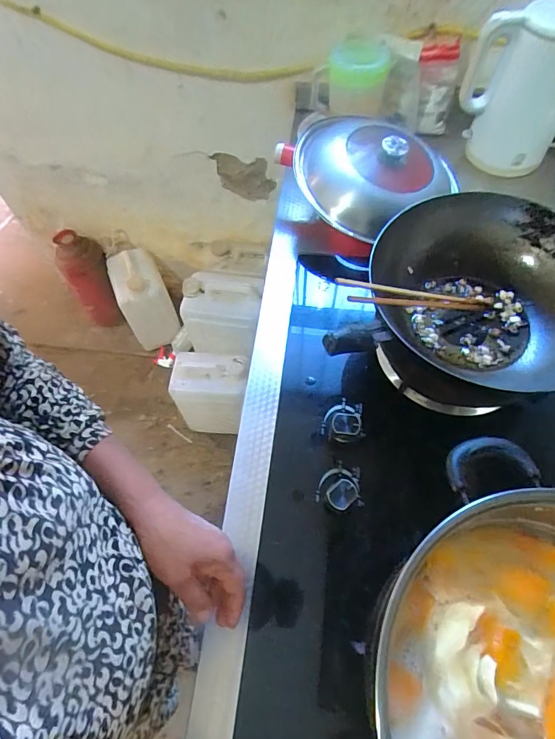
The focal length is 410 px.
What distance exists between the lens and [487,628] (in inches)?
14.05

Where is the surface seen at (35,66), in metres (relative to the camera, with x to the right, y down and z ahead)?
(-0.655, -0.823, 1.116)

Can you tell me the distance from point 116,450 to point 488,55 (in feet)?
3.197

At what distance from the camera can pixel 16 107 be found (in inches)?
46.27

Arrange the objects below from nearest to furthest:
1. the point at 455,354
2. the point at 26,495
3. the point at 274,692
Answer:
the point at 26,495
the point at 455,354
the point at 274,692

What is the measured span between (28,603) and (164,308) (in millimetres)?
1226

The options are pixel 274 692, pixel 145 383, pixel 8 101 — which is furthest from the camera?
pixel 145 383

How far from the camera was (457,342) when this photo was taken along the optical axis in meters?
0.571

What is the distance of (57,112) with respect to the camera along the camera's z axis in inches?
46.83

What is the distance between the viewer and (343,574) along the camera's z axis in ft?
2.542

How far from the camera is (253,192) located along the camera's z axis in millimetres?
1265

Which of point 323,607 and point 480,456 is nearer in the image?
point 480,456

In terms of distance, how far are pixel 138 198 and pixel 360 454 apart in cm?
116.5

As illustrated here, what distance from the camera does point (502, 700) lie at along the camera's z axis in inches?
13.03

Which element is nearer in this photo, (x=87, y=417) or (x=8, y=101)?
(x=87, y=417)

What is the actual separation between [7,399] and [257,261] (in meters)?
1.071

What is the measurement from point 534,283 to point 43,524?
65.7 centimetres

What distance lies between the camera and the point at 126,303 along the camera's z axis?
1.348 metres

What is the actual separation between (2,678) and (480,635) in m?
0.354

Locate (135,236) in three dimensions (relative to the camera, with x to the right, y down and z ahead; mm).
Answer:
(-505, -475, 1471)

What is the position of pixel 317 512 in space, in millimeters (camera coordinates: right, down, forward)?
(78, 278, 798)

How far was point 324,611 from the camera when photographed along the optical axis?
2.524ft

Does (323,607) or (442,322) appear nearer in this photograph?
(442,322)
